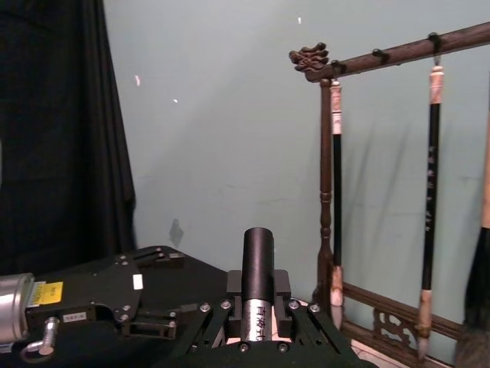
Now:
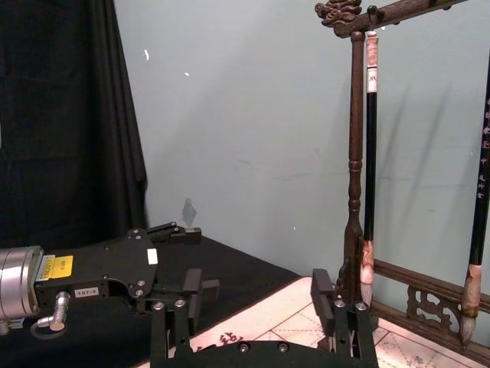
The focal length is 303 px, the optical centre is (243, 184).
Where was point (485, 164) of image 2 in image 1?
[430, 201]
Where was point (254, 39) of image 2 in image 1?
[238, 72]
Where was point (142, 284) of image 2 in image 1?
[127, 309]
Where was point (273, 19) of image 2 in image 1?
[255, 56]
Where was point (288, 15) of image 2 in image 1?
[268, 53]
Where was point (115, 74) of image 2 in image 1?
[106, 98]
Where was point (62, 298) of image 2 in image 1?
[51, 323]
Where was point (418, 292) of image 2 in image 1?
[382, 314]
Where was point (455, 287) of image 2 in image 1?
[412, 310]
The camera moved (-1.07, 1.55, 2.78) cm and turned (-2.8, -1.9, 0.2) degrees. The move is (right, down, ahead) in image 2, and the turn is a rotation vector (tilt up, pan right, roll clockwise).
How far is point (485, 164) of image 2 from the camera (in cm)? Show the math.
In image 1: (430, 201)
Lens distortion: small
With the camera's turn undone = (430, 201) rotated by (2.8, 1.9, -0.2) degrees = (444, 186)
Shift in x = 444 - 485 = -41 px
Pixels from centre = 444 - 243 = 201 px
Depth = (focal length × move right - pixels from centre × move ahead) / shift = (303 × (-1.07) - 201 × 2.78) / (-41) = (-324.21 - 558.78) / (-41) = -882.99 / (-41) = 21.5 cm
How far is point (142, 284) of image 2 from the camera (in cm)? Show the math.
In image 1: (127, 309)
Lens distortion: small
With the camera's turn undone = (127, 309) rotated by (2.8, 1.9, -0.2) degrees = (141, 291)
Shift in y = 291 - 284 = 7 px, too small to triangulate
Depth by eye ≈ 25.0 cm
